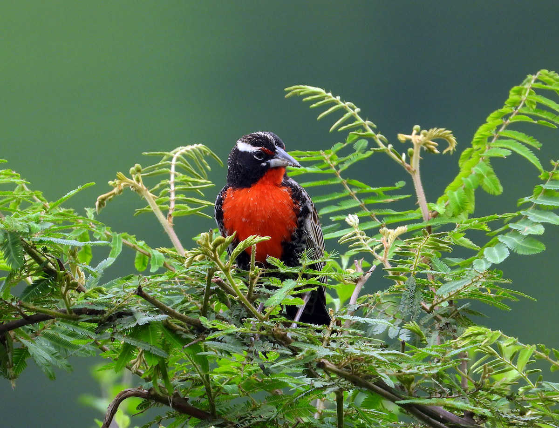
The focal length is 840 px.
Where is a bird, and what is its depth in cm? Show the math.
Position in the image: (270, 214)
Endpoints: (240, 138), (317, 324)
Span in pixels = sqrt((317 - 240)**2 + (324 - 138)**2) = 201 px
Real span ~ 18.6 cm
Depth = focal length * real span / span in pixels = 840 * 18.6 / 201 = 77.7 cm
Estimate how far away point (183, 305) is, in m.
0.539
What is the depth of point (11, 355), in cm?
52.3
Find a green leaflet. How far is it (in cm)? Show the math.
Position in the image: (521, 243)
Endpoints: (498, 237), (544, 249)
Span in pixels = sqrt((544 - 498)**2 + (249 - 237)**2) = 48 px
Real span ~ 3.5 cm
Depth = focal length * real span / span in pixels = 840 * 3.5 / 48 = 61.2 cm
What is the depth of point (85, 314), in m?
0.515
